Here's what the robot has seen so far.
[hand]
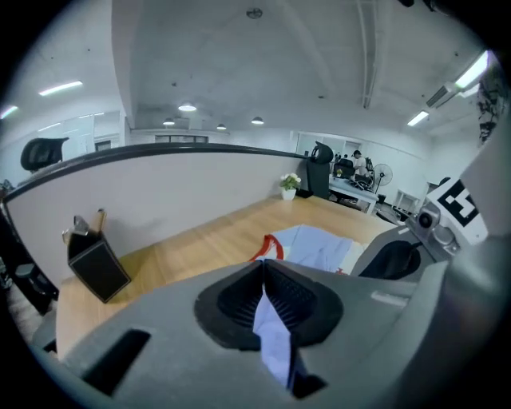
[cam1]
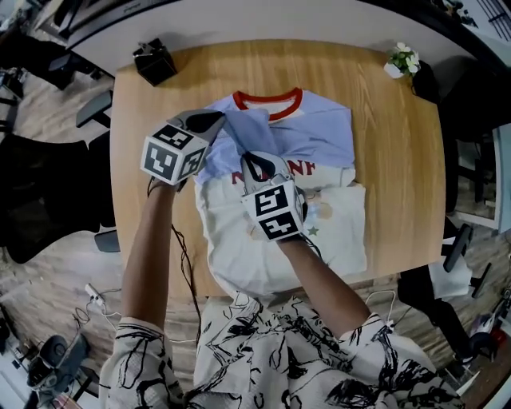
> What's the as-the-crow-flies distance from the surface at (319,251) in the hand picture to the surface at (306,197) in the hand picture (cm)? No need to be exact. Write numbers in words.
Fifty centimetres
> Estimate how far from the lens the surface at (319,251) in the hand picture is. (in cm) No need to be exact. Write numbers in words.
Thirty-one centimetres
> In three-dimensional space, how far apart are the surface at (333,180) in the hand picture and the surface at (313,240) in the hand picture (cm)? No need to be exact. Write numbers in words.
One hundred fifty-seven centimetres
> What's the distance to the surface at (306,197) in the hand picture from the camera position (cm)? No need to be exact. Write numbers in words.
Seventy-six centimetres
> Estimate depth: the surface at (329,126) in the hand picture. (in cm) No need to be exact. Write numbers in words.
Three hundred ninety-eight centimetres
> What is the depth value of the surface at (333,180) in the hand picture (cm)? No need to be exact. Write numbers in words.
One hundred fifty-seven centimetres
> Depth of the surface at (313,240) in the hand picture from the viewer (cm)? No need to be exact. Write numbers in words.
Thirty-five centimetres
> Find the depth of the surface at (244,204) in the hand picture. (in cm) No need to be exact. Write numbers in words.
Fifty-four centimetres
